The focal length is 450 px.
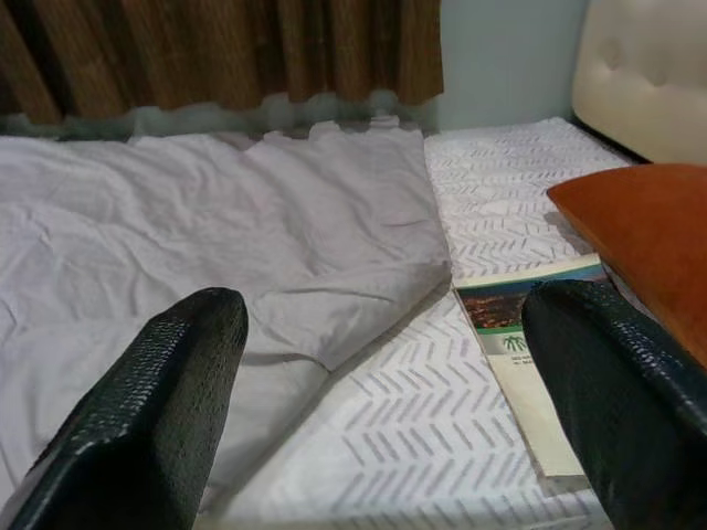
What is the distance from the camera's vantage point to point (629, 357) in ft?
0.218

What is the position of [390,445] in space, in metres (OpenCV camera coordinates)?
(0.032, 0.172, 0.424)

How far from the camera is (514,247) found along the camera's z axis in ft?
2.231

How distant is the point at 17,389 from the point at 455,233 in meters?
0.602

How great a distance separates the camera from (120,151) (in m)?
1.070

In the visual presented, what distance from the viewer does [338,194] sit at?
810 mm

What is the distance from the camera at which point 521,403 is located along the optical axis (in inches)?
17.52

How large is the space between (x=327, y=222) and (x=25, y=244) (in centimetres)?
51.0

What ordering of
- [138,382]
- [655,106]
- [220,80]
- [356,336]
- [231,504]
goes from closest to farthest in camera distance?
[138,382]
[231,504]
[356,336]
[655,106]
[220,80]

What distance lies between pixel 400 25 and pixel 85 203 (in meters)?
0.726

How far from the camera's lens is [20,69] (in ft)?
3.282

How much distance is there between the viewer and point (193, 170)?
3.155 ft

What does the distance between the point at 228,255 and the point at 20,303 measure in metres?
0.283

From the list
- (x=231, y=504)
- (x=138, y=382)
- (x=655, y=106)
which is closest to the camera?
(x=138, y=382)

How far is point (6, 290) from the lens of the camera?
0.638m

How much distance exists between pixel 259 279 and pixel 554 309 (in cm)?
55.5

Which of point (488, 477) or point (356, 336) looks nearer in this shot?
point (488, 477)

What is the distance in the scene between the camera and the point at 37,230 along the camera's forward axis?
78.8cm

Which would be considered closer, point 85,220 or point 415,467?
point 415,467

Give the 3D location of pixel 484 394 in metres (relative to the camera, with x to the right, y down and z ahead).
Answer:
(0.131, 0.134, 0.459)

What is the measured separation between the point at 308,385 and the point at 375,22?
0.823 metres

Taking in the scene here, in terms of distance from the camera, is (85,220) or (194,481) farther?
(85,220)

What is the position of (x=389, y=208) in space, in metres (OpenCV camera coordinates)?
(0.055, -0.096, 0.765)
